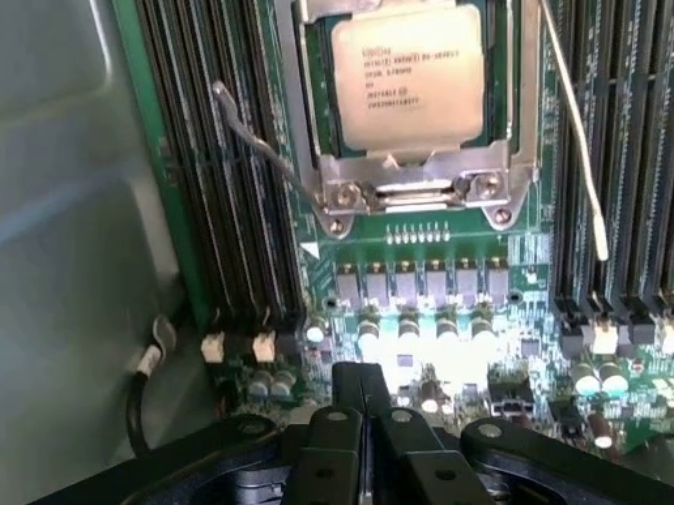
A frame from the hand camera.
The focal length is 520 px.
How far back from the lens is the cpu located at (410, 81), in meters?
0.15 m.
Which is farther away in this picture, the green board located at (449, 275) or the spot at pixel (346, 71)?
The green board located at (449, 275).
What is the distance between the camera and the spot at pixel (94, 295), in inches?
6 in.
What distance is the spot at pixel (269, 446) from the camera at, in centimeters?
10 cm.
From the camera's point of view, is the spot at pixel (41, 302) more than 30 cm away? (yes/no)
No.
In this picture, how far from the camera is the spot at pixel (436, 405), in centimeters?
20 cm.
